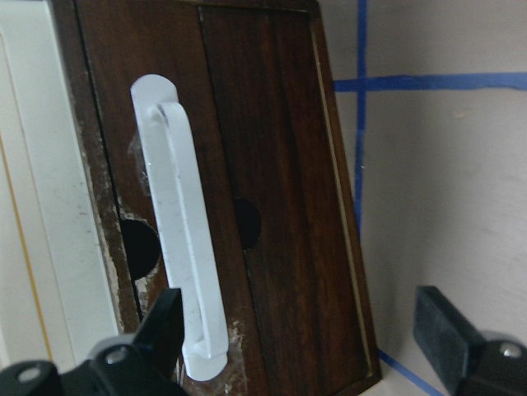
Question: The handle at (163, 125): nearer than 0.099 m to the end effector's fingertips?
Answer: no

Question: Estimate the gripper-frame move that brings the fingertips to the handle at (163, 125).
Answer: left 0.082 m, then up 0.064 m, then forward 0.100 m

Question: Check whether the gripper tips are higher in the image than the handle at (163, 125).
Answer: no

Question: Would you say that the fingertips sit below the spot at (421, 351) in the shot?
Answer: no

